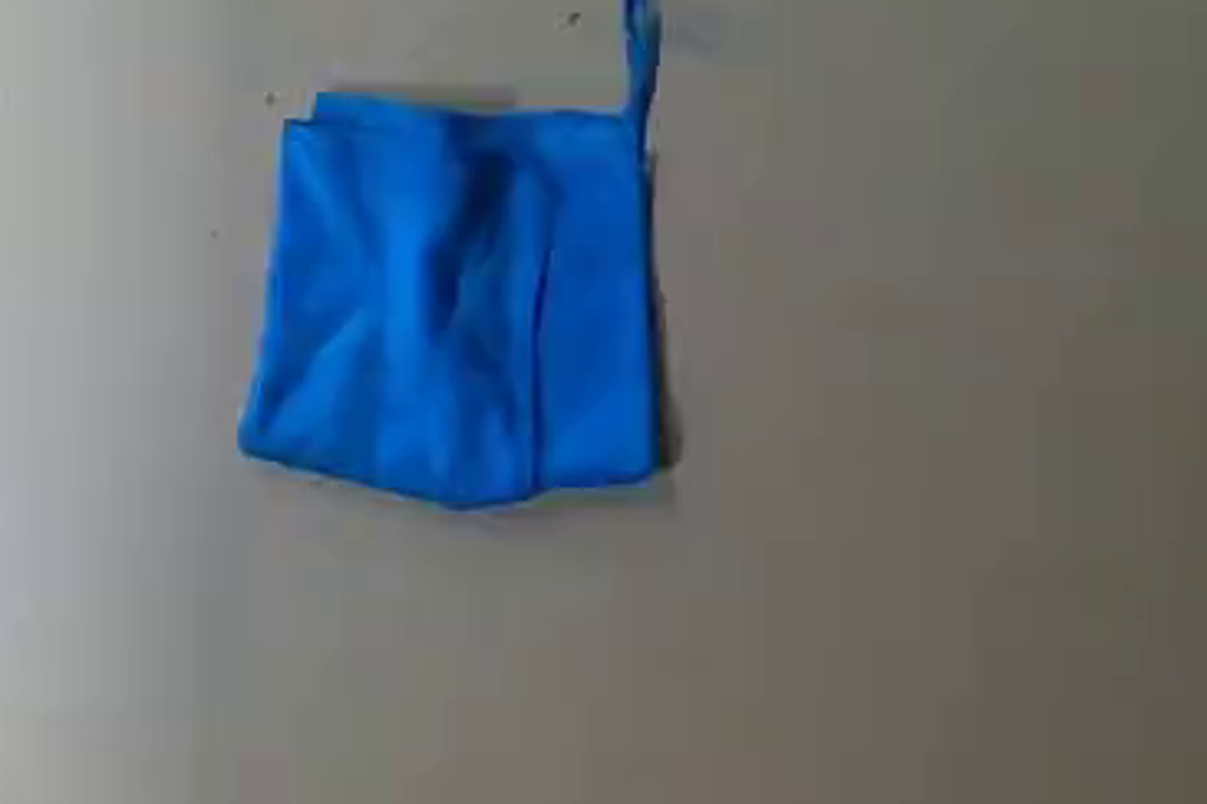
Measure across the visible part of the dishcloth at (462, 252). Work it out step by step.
Physical size: about 15.2 cm
Edges: (267, 257), (653, 248)
Apparent size = sqrt((653 - 267)^2 + (257 - 248)^2) = 386 px
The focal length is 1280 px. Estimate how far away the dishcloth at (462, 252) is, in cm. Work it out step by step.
Depth = focal length * physical size / apparent size = 1280 * 15.2 / 386 = 50.4 cm
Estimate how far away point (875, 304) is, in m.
0.512
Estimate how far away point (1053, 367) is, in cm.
51.6
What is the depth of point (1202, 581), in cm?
53.3
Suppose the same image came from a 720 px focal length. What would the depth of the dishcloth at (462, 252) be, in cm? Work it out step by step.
Depth = focal length * physical size / apparent size = 720 * 15.2 / 386 = 28.4 cm
